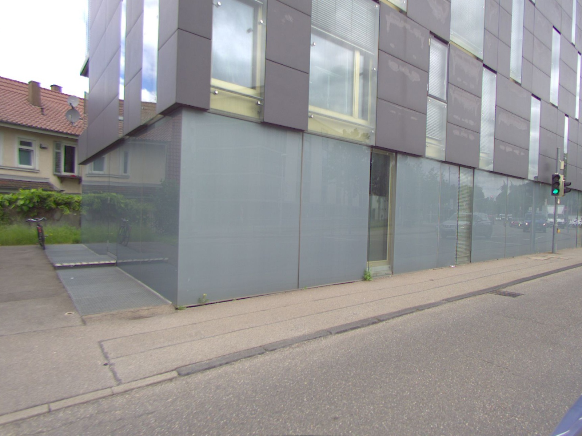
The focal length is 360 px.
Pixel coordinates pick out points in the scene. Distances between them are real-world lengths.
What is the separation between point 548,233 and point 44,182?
2516cm

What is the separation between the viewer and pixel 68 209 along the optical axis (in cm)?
1579

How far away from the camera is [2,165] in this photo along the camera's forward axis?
18.7 metres

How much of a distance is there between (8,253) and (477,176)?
14.0 meters

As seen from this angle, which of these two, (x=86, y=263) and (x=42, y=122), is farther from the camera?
(x=42, y=122)

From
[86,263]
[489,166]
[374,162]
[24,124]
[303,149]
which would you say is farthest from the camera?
[24,124]

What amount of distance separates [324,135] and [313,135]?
1.03 feet

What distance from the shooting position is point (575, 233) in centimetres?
1732

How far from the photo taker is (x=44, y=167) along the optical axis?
20.3 meters

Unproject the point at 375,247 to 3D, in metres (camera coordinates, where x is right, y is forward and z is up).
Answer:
(2.02, 8.53, -0.67)

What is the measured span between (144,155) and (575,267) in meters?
12.3

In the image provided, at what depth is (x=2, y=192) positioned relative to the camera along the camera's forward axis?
1879 cm

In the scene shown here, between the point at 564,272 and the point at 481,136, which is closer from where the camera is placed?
the point at 564,272

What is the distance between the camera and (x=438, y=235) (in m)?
10.0

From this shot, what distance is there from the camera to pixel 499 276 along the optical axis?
8710mm

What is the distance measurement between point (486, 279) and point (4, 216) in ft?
57.8

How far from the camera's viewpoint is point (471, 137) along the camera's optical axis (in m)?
10.7

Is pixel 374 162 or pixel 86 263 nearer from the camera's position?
pixel 374 162

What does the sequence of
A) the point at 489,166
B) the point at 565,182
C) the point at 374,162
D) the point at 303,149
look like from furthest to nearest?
1. the point at 565,182
2. the point at 489,166
3. the point at 374,162
4. the point at 303,149

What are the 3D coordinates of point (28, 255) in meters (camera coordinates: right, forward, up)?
(-7.24, 10.30, -0.99)

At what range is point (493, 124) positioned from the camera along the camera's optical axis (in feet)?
38.4

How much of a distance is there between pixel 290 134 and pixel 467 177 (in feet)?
22.8

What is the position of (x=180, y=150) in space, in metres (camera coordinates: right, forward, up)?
(-1.72, 5.68, 1.02)
